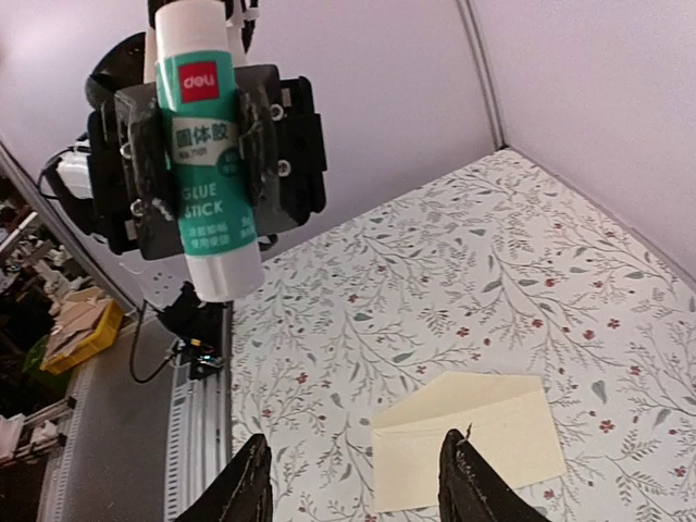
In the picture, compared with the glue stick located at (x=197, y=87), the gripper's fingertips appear lower.
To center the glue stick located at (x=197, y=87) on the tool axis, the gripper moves 3.4 centimeters left and 9.1 centimeters up.
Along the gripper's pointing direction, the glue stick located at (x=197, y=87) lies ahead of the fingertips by 1.8 centimeters.
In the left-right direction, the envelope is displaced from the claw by 18.4 centimeters right.
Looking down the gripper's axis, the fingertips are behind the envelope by 21.0 centimeters.
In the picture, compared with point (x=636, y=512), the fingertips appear higher.
